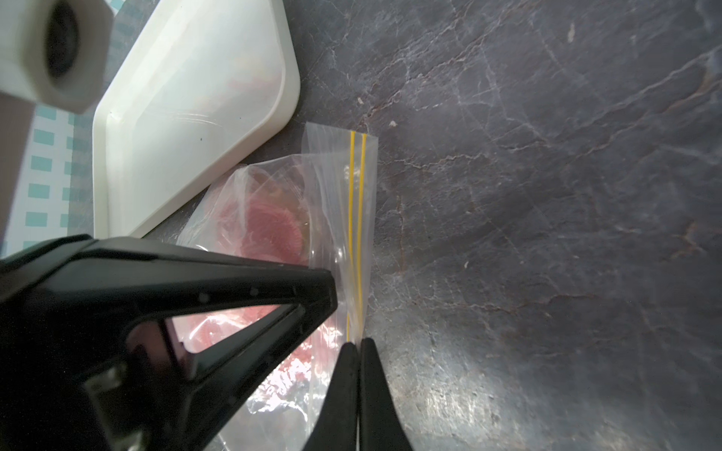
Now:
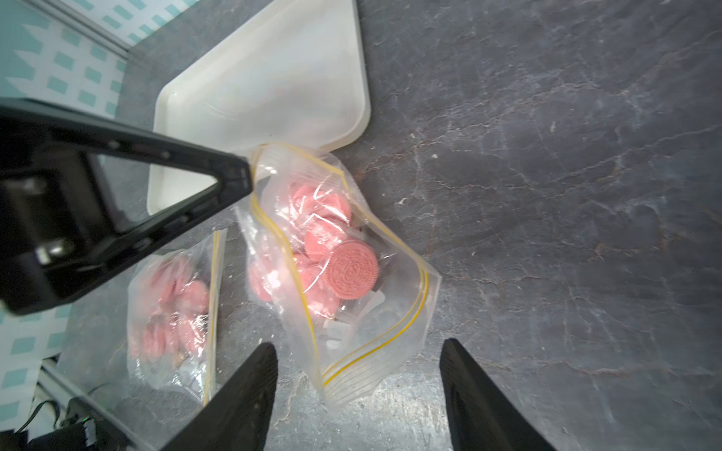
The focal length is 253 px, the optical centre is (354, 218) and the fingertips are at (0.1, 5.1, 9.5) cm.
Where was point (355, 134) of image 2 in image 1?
[280, 116]
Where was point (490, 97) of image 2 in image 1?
[461, 14]
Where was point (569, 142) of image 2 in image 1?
[606, 51]
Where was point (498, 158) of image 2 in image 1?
[487, 106]
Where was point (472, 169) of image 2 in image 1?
[448, 132]
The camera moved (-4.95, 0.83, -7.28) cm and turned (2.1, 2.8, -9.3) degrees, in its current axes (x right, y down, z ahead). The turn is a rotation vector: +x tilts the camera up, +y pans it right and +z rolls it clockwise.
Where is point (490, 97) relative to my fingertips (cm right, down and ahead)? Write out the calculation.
Same point in image 1: (461, 14)
Lens distortion: small
With the camera's turn undone = (461, 14) rotated by (-2.1, -2.8, 9.3) degrees = (473, 51)
Shift in y = 51 - 97 = -46 px
Pixels from centre = 51 - 218 = -167 px
Depth = (focal length × move down - pixels from centre × move ahead) / shift = (253 × 0.83 - (-167) × (-7.28)) / (-46) = (209.99 - 1215.76) / (-46) = -1005.77 / (-46) = 21.9 cm
Right of the camera ≈ 11.7 cm
Down from the camera ≈ -9.8 cm
From the fingertips = (right, down, depth) - fingertips = (11.7, -9.8, 21.9) - (0.1, 5.1, 9.5) = (11.6, -14.9, 12.4) cm
Between the fingers? no
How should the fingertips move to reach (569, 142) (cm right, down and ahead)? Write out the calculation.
Same point in image 1: (606, 51)
Lens distortion: small
With the camera's turn undone = (606, 51) rotated by (-2.1, -2.8, 9.3) degrees = (599, 110)
Shift in y = 110 - 142 = -32 px
Pixels from centre = 110 - 218 = -108 px
Depth = (focal length × move down - pixels from centre × move ahead) / shift = (253 × 0.83 - (-108) × (-7.28)) / (-32) = (209.99 - 786.24) / (-32) = -576.25 / (-32) = 18.0 cm
Right of the camera ≈ 15.4 cm
Down from the camera ≈ -5.0 cm
From the fingertips = (right, down, depth) - fingertips = (15.4, -5.0, 18.0) - (0.1, 5.1, 9.5) = (15.3, -10.1, 8.5) cm
Between the fingers? no
